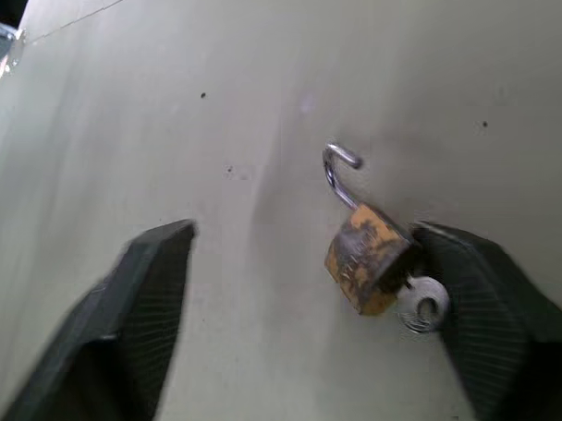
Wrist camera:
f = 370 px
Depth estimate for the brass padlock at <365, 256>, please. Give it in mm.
around 94 millimetres
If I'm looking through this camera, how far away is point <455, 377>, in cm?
around 8.7 centimetres
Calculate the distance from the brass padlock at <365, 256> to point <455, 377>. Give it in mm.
around 35 millimetres
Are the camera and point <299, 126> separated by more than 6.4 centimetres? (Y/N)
Y
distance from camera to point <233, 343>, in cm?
around 13.3 centimetres
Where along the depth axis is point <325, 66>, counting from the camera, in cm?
around 13.8 centimetres
